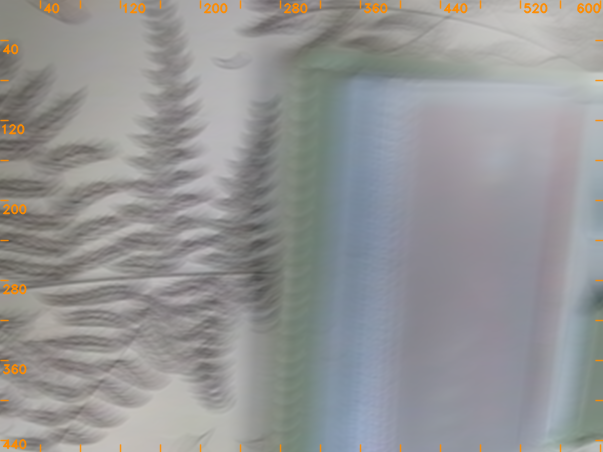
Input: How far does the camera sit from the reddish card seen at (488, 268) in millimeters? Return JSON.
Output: {"estimate_mm": 156}
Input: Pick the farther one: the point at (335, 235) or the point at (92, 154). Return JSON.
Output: {"estimate": "point at (335, 235)"}
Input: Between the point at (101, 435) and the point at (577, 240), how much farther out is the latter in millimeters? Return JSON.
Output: {"estimate_mm": 63}
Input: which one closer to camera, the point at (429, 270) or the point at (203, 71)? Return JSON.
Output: {"estimate": "point at (203, 71)"}
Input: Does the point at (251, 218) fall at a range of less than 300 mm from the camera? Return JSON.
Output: {"estimate": true}
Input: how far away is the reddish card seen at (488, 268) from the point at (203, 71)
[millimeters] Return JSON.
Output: {"estimate_mm": 77}
